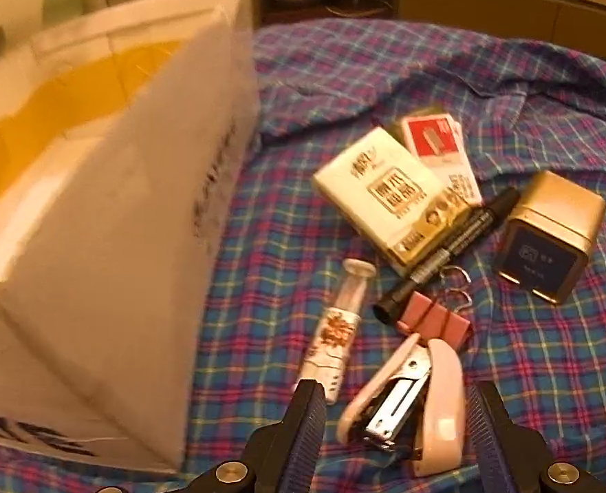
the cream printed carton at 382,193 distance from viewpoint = 0.226 m
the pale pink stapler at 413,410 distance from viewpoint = 0.162 m
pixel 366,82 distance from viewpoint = 0.398 m
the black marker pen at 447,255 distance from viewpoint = 0.222 m
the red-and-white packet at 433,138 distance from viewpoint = 0.265 m
